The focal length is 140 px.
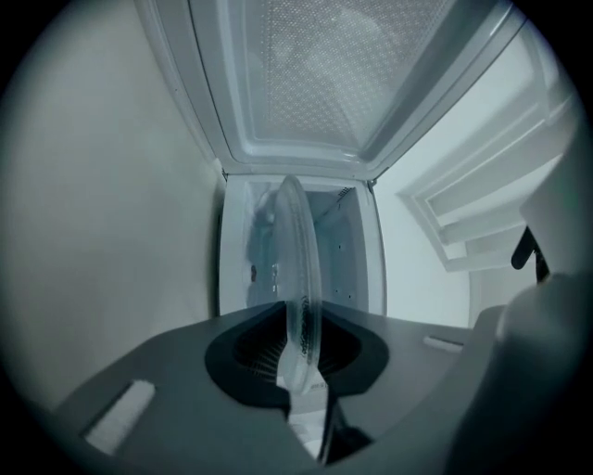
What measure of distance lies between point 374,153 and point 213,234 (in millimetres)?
242

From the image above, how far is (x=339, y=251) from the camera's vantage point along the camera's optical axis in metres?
0.315

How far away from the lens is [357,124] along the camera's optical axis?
0.117 metres

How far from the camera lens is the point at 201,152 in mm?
135

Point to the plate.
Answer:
[302,269]

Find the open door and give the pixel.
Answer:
(315, 74)

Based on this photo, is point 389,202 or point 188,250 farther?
point 389,202

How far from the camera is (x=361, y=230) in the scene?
0.200m

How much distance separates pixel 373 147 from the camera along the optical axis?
5.50 inches

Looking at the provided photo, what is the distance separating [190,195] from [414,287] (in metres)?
0.976

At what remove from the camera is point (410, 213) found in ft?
2.337

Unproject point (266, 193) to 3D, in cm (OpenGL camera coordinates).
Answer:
(-4.5, 7.1, -23.0)

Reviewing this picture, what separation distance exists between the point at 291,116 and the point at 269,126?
26mm

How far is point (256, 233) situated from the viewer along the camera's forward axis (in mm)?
357

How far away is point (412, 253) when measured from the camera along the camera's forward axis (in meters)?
0.650

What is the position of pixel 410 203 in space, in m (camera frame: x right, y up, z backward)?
(0.756, 0.202, -0.734)

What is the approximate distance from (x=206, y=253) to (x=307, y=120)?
7.67 inches

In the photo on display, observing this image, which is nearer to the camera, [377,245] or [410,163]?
[377,245]

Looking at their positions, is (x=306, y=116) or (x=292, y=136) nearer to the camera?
(x=306, y=116)
